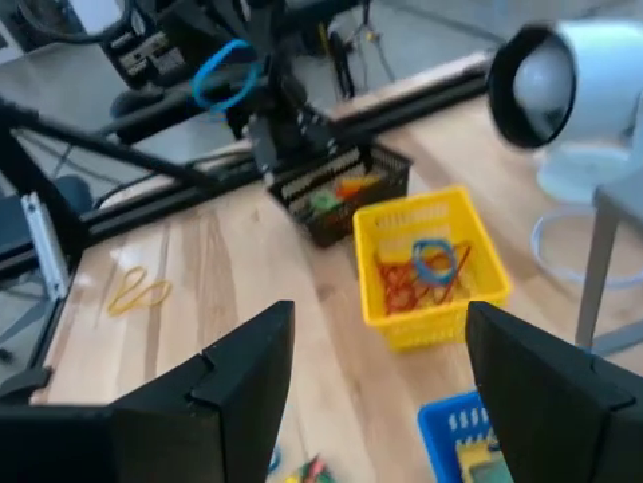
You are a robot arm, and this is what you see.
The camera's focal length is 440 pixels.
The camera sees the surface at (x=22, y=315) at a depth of 2.178 m.
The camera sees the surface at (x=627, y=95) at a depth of 0.356 m.
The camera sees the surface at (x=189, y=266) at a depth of 0.571 m.
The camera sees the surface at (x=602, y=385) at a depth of 0.062 m.
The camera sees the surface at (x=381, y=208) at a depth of 0.444 m.
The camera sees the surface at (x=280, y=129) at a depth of 0.664 m.
